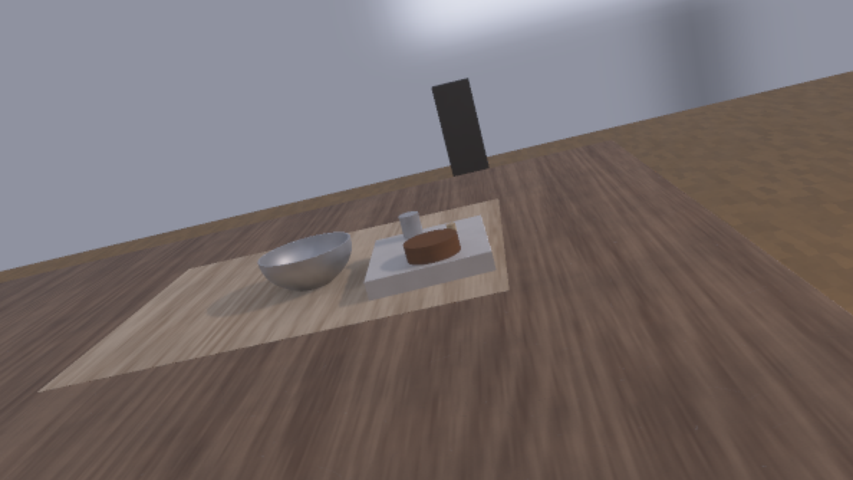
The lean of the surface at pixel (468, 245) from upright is 89°.
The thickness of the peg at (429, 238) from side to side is 46 millimeters.
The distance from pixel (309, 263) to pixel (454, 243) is 127 millimeters.
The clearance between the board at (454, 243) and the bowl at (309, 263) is 19 millimeters.
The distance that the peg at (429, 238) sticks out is 14 millimeters.
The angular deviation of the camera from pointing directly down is 75°.
